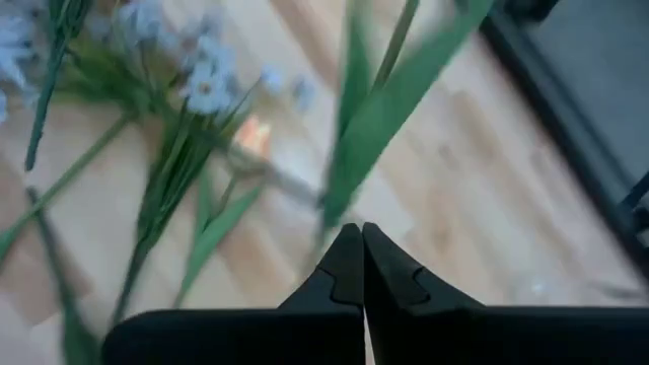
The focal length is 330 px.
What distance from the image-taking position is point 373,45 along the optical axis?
0.362 m

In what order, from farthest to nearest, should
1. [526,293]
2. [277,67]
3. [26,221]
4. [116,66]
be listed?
1. [526,293]
2. [277,67]
3. [116,66]
4. [26,221]

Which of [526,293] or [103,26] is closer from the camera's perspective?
[103,26]

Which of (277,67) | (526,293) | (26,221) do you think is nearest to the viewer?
(26,221)

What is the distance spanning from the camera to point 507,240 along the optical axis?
0.378 meters

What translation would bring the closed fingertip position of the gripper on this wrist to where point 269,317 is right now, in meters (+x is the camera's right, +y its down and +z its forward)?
(-0.017, -0.004, -0.075)

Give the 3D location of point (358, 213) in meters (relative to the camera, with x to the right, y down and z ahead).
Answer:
(0.030, 0.029, 0.326)

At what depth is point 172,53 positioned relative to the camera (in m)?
0.297

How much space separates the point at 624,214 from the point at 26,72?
667 mm

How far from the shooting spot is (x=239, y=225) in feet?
0.949

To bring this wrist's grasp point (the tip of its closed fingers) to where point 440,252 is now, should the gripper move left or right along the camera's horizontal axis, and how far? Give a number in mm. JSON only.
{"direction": "right", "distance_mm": 109}

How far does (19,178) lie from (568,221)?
22.52 inches

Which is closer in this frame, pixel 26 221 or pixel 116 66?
pixel 26 221

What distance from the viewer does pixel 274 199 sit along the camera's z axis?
0.993 feet

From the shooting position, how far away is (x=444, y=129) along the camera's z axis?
0.378 metres

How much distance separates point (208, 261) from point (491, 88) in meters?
0.386

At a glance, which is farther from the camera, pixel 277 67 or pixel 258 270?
pixel 277 67

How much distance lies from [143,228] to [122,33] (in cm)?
17.1

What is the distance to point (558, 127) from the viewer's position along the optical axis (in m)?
0.417

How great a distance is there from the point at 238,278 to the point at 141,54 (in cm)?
21.6

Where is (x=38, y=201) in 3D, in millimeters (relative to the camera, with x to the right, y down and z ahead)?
(-223, 13, 246)

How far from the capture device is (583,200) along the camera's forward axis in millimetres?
425

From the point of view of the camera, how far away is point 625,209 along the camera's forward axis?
0.428m

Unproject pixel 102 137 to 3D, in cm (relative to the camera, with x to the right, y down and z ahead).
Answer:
(-18.8, -3.9, 26.7)

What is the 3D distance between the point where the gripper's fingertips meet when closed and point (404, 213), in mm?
243

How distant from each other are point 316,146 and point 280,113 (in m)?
0.048

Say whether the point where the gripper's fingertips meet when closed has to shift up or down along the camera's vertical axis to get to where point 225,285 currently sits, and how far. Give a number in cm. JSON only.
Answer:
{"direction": "down", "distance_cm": 6.8}
